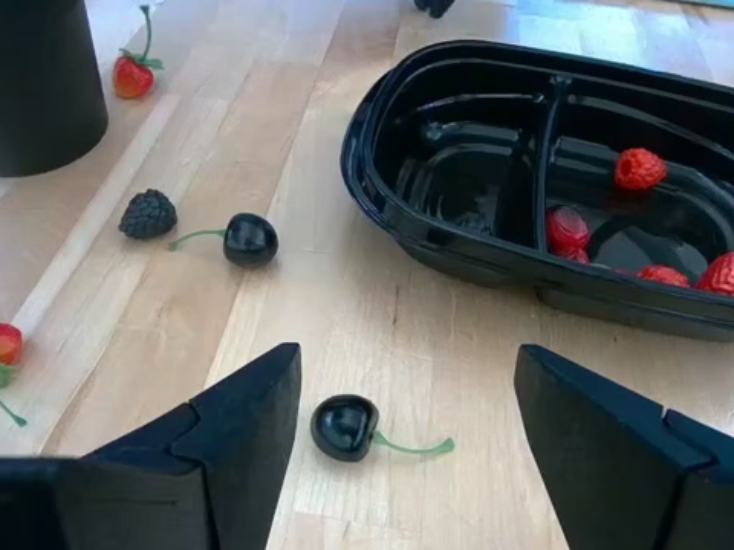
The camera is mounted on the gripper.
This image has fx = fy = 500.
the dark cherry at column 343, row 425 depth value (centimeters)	18
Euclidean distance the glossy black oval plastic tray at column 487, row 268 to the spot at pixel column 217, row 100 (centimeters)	21
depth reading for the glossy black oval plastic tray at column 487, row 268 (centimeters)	20
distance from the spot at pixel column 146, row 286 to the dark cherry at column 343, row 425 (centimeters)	12
